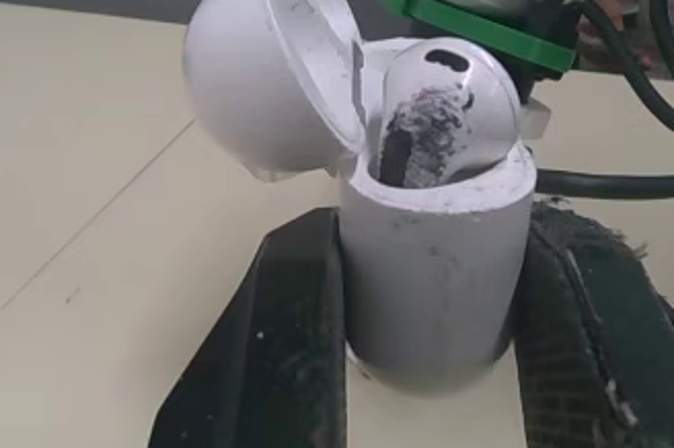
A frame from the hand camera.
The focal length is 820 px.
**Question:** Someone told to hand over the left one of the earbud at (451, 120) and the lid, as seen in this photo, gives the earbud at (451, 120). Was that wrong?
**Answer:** yes

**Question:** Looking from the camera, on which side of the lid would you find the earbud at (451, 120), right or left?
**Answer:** right

